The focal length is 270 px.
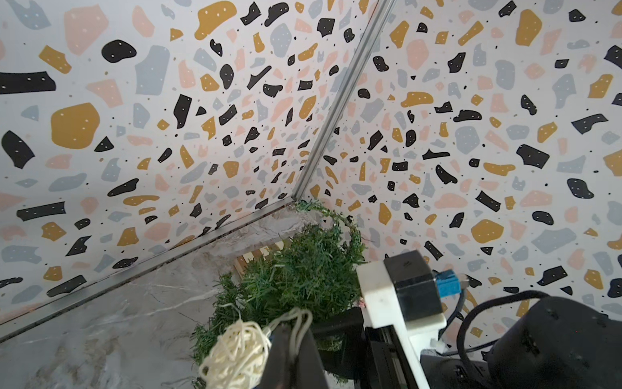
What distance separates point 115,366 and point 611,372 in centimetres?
59.4

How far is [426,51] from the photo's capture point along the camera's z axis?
630 millimetres

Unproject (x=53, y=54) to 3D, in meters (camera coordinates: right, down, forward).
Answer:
(-0.279, -0.142, 0.273)

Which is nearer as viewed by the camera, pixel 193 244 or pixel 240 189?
pixel 193 244

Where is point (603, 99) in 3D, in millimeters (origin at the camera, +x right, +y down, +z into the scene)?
(519, -161, 505)

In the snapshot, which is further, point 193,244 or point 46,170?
point 193,244

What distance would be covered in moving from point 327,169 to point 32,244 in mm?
694

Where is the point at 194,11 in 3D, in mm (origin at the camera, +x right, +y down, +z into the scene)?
(-162, -237, 357)

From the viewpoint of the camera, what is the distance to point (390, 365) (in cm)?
19.5

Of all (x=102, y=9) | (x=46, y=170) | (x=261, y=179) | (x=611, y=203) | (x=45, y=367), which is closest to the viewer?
(x=102, y=9)

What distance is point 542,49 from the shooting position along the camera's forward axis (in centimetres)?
52.8

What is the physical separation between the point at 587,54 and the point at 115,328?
96.1 cm

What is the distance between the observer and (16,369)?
1.275 ft

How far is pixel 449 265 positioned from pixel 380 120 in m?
0.406

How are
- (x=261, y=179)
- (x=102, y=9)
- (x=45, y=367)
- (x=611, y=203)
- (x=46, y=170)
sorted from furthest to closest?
(x=261, y=179), (x=611, y=203), (x=45, y=367), (x=46, y=170), (x=102, y=9)

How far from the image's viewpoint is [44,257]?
1.344 feet

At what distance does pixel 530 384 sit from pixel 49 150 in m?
0.516

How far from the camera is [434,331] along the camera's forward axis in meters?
0.165

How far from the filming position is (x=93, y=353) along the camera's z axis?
439 millimetres

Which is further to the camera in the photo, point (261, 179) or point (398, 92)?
point (261, 179)

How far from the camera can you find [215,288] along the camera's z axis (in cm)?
60.4

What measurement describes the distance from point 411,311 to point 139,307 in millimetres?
548

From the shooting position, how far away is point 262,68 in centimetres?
51.2
